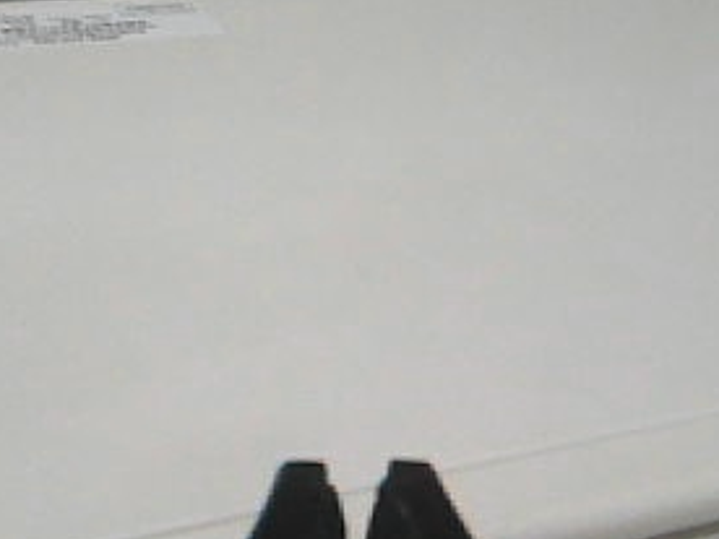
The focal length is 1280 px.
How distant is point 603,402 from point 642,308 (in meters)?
0.028

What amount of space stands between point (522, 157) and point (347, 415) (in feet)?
0.298

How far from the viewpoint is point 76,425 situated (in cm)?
16.8

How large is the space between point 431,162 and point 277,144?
1.18 inches

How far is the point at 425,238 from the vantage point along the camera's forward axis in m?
0.217

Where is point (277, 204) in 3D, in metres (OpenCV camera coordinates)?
(-0.014, -0.012, 0.226)

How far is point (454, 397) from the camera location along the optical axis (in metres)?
0.178

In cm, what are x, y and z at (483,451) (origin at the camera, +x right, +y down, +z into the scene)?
(1.6, 2.4, 16.8)

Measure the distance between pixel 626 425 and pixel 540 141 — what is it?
9.2 centimetres

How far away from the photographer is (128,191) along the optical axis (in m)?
0.226

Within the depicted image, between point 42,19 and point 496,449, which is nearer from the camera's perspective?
point 496,449

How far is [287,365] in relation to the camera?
18.3cm

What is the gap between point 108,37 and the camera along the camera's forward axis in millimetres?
289

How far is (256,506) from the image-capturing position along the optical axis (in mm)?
155

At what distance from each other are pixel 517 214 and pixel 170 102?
7.9 cm

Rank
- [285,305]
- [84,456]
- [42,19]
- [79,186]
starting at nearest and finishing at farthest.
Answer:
[84,456]
[285,305]
[79,186]
[42,19]

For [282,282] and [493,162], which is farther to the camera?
[493,162]

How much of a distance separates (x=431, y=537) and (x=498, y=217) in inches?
5.23

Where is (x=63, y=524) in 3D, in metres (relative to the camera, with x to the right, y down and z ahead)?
(-0.034, 0.029, 0.151)

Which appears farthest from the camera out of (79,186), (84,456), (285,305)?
(79,186)

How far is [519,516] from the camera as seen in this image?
0.520 feet

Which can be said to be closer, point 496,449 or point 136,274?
point 496,449

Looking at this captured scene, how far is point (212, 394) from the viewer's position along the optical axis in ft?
0.577
